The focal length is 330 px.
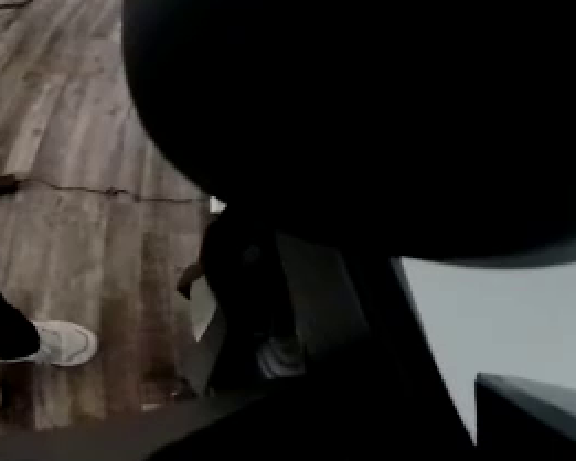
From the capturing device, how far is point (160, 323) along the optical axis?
106.9 cm

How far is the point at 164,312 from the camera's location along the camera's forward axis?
1094 millimetres

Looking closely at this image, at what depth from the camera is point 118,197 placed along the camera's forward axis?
1.232 m

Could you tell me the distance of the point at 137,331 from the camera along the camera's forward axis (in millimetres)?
1035

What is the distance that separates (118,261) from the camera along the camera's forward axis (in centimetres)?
112.3

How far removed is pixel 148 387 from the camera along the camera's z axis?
37.93 inches

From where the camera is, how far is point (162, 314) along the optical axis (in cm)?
108.6

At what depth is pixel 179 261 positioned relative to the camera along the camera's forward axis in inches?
47.00
